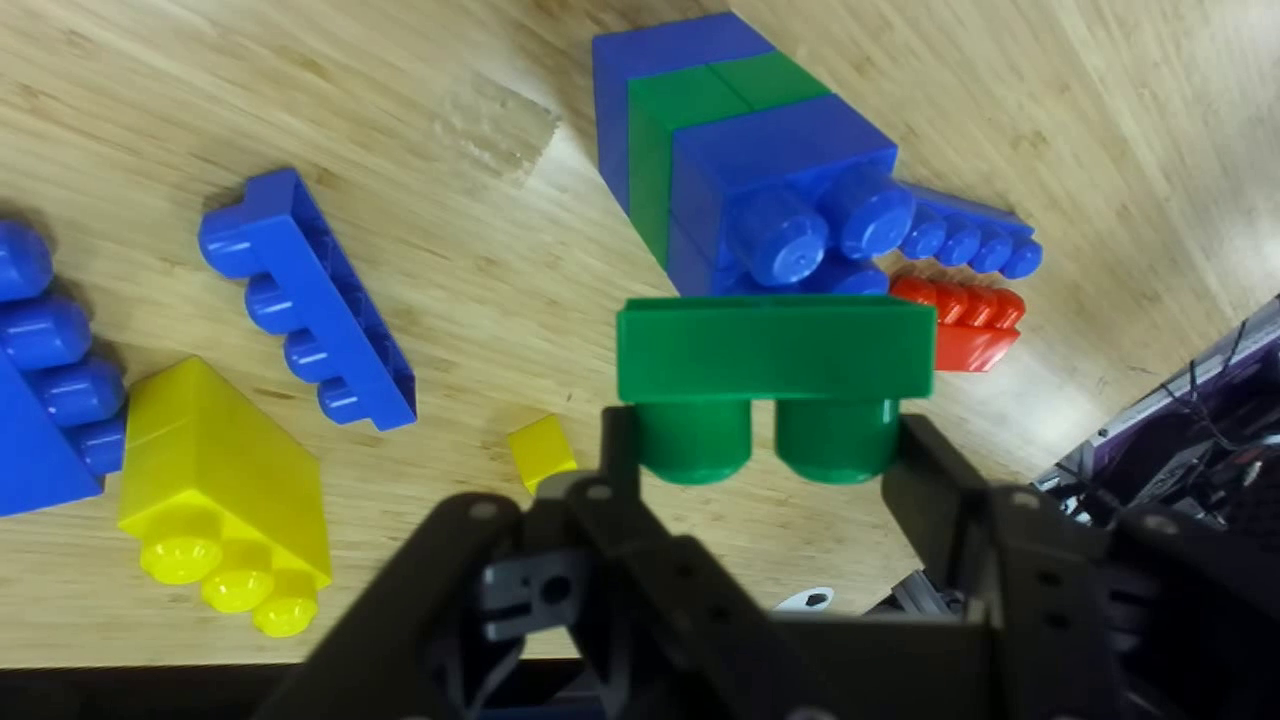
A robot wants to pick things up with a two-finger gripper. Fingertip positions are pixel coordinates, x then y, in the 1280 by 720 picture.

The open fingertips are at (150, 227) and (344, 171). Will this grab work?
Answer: No

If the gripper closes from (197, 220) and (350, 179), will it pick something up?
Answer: No

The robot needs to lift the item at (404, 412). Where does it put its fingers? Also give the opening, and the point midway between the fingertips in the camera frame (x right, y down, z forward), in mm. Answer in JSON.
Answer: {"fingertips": [[248, 335], [388, 285]], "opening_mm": 61, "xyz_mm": [-137, -23, 315]}

